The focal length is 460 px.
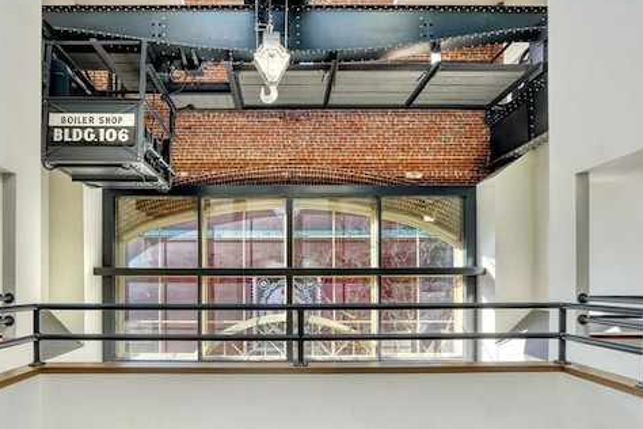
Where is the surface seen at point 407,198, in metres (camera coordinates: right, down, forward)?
(1.18, -0.21, 6.47)

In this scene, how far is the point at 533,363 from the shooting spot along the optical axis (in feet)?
10.1

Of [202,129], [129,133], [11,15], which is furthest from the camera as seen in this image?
[202,129]

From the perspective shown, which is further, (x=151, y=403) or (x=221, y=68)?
(x=221, y=68)

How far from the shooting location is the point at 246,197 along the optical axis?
6283mm

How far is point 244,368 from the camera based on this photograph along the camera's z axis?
114 inches

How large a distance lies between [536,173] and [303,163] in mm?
2864

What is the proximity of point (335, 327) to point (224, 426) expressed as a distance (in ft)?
12.5

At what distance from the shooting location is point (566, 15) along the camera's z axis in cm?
363

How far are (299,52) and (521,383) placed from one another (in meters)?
3.17

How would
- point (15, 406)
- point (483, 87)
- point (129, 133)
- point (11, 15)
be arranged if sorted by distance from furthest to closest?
point (483, 87)
point (129, 133)
point (11, 15)
point (15, 406)

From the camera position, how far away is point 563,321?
10.5ft

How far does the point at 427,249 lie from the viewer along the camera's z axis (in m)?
6.46

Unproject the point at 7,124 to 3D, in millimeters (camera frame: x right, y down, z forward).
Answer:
(-2282, -655, 3193)

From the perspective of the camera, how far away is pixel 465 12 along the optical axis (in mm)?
4338

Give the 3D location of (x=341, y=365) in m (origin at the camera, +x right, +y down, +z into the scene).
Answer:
(0.12, 0.98, 2.96)

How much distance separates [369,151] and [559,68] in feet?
9.51

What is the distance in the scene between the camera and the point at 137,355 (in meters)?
6.07

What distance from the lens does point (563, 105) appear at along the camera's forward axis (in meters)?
3.68

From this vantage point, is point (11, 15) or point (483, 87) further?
point (483, 87)

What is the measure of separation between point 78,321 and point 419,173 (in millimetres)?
4734

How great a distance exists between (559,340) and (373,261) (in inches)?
132

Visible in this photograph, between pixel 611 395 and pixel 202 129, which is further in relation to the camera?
pixel 202 129
